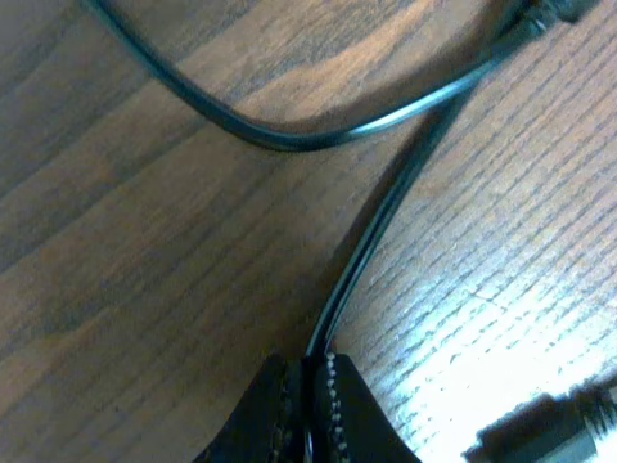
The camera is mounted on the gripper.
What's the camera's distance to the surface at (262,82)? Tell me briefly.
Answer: About 3.6 inches from the camera.
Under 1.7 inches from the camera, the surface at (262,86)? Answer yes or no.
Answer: no
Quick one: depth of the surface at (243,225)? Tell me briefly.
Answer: About 3.7 inches from the camera.
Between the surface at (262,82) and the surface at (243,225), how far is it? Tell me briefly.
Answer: ~1.3 inches
